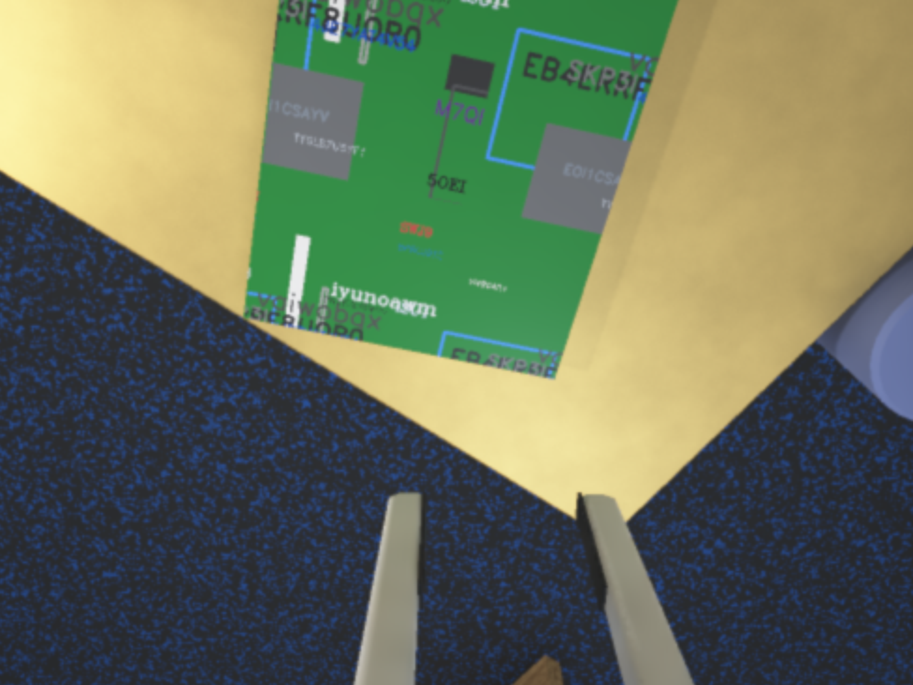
Going 0.1 metres along the direction the fingers point: short of the book still? Reply YES or NO.
YES.
Going 0.6 metres along the direction the fingers point: short of pixel (580, 8) still? Reply YES or NO.
NO.
Measure the sideways offset of pixel (580, 8) from the jaws. [metres]
Right 0.047 metres.
